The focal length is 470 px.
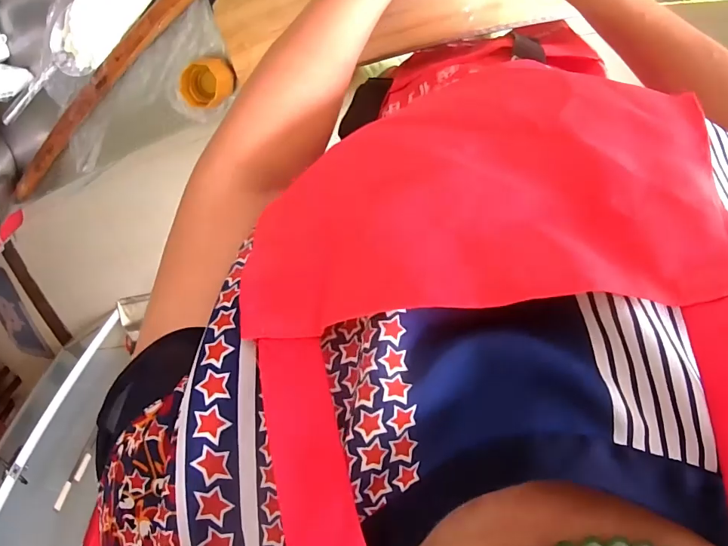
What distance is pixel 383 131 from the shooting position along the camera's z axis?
8.74 inches

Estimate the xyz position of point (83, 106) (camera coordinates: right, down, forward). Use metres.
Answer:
(-0.389, -0.213, 0.519)

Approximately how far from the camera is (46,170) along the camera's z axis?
611 mm

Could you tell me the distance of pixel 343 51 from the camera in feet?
1.011

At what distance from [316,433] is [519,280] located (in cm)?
8.4

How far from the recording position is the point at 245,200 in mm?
269

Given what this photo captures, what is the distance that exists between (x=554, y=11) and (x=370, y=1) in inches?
9.05

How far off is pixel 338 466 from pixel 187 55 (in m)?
0.516

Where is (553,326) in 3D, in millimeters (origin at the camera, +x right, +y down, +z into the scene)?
(64, 19, 148)

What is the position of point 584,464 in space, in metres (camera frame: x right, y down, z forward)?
(0.059, 0.054, 0.109)

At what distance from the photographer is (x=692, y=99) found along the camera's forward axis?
0.597 ft

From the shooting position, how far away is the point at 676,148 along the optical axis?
16.5cm

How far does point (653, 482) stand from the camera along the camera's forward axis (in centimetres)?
10.3

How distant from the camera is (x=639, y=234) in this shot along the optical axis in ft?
0.488

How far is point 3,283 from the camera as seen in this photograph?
2235mm
